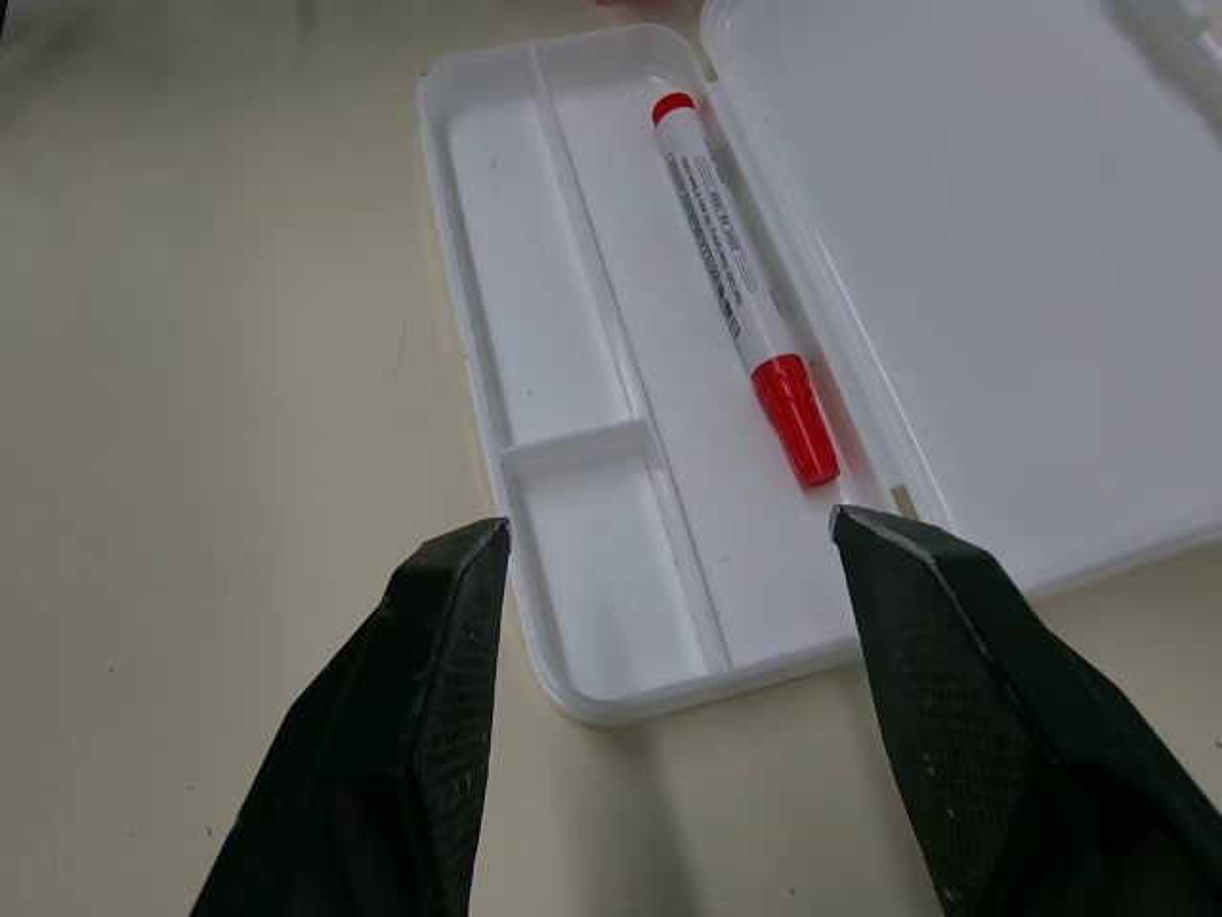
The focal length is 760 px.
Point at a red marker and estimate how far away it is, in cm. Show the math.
Pixel: (734, 289)
Endpoints: (719, 303), (767, 283)
Span in pixels = √((767 - 719)² + (303 - 283)²) = 52 px
Physical span ≈ 1.3 cm
Distance from the camera = focal length · physical span / span in pixels = 760 · 1.3 / 52 = 19.0 cm
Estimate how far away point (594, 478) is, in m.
0.182
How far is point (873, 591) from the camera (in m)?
0.094
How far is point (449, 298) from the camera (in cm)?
20.5
